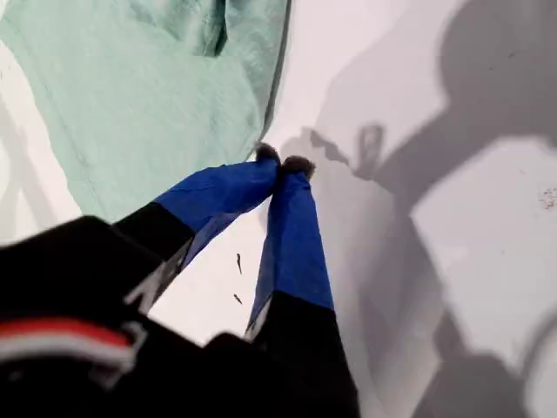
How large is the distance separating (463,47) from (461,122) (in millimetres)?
23

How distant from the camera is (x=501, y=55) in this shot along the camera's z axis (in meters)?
0.127

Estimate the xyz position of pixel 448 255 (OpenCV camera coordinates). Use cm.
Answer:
(6.1, 1.7, 15.3)

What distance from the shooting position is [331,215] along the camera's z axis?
179mm

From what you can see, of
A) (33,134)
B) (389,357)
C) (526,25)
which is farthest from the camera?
(33,134)

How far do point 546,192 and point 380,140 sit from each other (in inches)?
2.15

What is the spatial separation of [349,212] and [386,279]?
30 mm

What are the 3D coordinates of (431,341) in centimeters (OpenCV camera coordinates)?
(5.9, 5.1, 16.4)

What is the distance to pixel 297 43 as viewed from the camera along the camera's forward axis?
16.9cm

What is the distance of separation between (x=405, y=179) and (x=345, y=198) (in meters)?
0.027

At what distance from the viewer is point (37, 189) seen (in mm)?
372

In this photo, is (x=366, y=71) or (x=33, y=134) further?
(x=33, y=134)

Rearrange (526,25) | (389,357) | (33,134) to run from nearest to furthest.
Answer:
(526,25), (389,357), (33,134)

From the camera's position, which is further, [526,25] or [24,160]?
[24,160]

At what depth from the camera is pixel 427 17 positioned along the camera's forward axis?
0.137m

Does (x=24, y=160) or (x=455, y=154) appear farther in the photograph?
(x=24, y=160)

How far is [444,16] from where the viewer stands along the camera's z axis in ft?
0.440

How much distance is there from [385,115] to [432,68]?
0.072 ft

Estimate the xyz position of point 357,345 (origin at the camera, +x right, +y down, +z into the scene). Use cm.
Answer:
(3.6, 6.0, 18.7)

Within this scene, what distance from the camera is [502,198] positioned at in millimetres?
137

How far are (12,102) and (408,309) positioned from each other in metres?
0.369

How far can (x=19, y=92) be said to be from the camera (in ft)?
1.175

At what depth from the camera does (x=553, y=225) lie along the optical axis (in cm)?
13.0
